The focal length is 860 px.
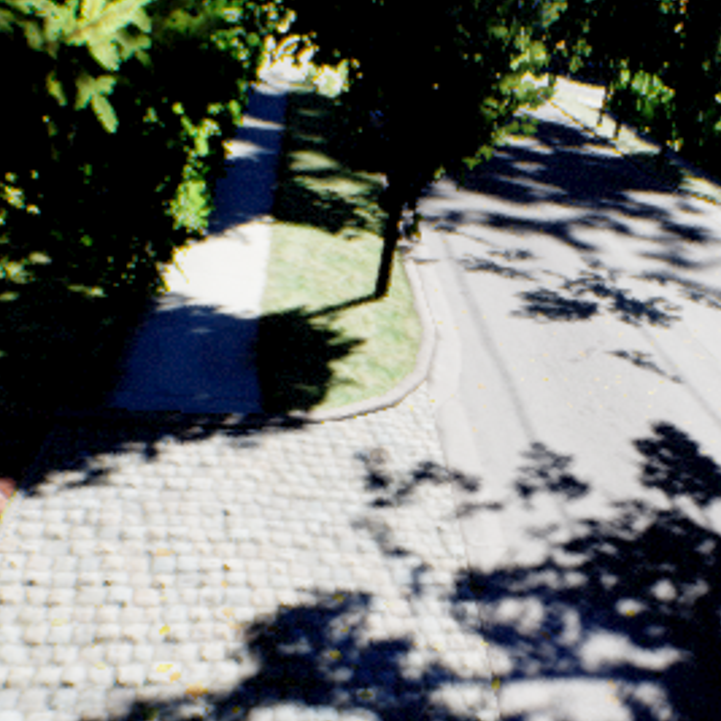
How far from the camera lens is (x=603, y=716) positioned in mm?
5348

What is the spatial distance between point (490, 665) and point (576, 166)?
21.7 meters

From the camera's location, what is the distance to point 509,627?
608 cm

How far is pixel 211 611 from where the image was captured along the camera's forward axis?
232 inches

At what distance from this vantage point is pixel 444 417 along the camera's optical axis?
9.10m

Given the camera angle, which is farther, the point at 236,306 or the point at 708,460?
the point at 236,306

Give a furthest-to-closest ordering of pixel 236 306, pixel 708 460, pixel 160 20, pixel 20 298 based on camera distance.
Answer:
pixel 236 306, pixel 20 298, pixel 708 460, pixel 160 20

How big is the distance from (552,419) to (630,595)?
310 centimetres

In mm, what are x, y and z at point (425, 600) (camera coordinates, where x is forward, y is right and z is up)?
(6265, 494, -1783)

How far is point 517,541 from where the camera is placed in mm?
7115

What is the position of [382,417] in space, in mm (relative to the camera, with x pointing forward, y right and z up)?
(8865, 274, -600)

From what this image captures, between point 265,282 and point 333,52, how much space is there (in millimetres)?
2863

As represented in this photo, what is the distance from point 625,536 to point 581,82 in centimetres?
5029

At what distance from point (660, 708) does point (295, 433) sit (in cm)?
418

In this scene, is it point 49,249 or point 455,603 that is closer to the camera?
point 455,603

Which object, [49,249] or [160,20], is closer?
[160,20]

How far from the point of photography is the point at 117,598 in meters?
5.98

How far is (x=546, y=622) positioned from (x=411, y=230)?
5.71m

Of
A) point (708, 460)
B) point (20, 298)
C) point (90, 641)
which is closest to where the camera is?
point (90, 641)

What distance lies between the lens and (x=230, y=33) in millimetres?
20707

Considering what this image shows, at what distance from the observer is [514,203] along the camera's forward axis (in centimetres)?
1906

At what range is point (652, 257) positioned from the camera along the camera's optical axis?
56.0 ft

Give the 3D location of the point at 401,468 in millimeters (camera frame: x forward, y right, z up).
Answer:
(7958, 411, -1010)
